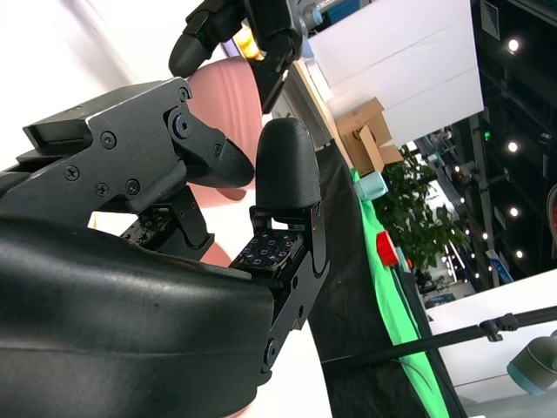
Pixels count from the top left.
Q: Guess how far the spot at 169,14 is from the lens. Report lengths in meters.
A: 0.566 meters
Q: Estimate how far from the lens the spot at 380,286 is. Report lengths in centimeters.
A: 87.7 centimeters
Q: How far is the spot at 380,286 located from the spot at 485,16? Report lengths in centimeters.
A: 368.3 centimeters
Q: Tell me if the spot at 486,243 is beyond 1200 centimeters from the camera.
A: No
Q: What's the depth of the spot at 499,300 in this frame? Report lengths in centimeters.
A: 171.3 centimeters
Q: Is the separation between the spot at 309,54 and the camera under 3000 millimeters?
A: Yes
